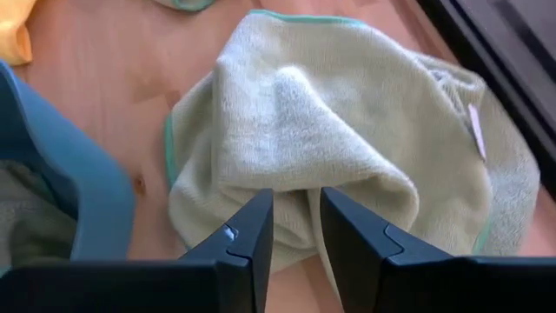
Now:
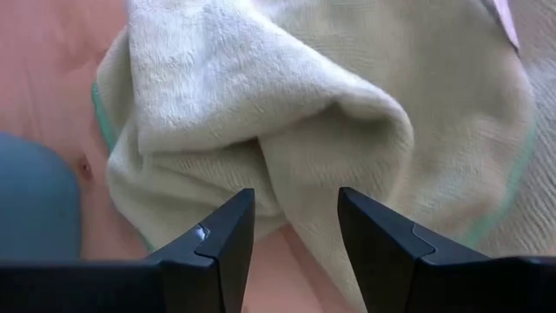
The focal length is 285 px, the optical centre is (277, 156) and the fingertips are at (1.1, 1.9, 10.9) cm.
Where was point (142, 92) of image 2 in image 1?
[230, 140]
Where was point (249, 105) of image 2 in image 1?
[316, 167]
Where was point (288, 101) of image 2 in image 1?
[345, 170]
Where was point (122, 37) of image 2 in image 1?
[199, 87]
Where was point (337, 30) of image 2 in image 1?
[369, 122]
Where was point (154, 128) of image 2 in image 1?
[238, 169]
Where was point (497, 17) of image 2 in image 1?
[474, 136]
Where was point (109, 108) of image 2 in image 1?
[178, 139]
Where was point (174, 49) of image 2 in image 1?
[255, 112]
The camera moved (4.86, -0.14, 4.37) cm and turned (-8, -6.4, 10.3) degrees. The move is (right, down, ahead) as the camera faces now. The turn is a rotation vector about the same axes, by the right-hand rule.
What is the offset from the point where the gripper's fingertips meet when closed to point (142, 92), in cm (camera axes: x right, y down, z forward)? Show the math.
Same point in image 1: (230, 140)
Lens distortion: small
Corrected for the turn = (230, 140) rotated by (8, 6.4, -10.3) degrees = (256, 106)
Parallax in x = 256 − 142 = 114 px
Pixels from centre = 256 − 277 = -21 px
Depth = (focal length × move right − pixels from centre × move ahead) ÷ parallax = (285 × 4.86 − (-21) × 4.37) ÷ 114 = (1385.1 − (-91.77)) ÷ 114 = 1476.87 ÷ 114 = 13.0 cm
Right of the camera = (x − centre x) × depth ÷ focal length = (142 − 277) × 13.0 ÷ 285 = -6.2 cm
Down from the camera = (y − centre y) × depth ÷ focal length = (92 − 156) × 13.0 ÷ 285 = -2.9 cm
Offset = (right, down, depth) − fingertips = (-6.2, -2.9, 13.0) − (1.1, 1.9, 10.9) = (-7.3, -4.8, 2.1) cm
Between the fingers? no
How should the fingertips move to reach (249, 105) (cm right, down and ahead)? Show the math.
Same point in image 1: (316, 167)
Lens distortion: small
Corrected for the turn = (316, 167) rotated by (8, 6.4, -10.3) degrees = (347, 117)
Parallax in x = 347 − 249 = 98 px
Pixels from centre = 347 − 277 = 70 px
Depth = (focal length × move right − pixels from centre × move ahead) ÷ parallax = (285 × 4.86 − 70 × 4.37) ÷ 98 = (1385.1 − 305.9) ÷ 98 = 1079.2 ÷ 98 = 11.0 cm
Right of the camera = (x − centre x) × depth ÷ focal length = (249 − 277) × 11.0 ÷ 285 = -1.1 cm
Down from the camera = (y − centre y) × depth ÷ focal length = (105 − 156) × 11.0 ÷ 285 = -2.0 cm
Offset = (right, down, depth) − fingertips = (-1.1, -2.0, 11.0) − (1.1, 1.9, 10.9) = (-2.2, -3.9, 0.1) cm
Between the fingers? no
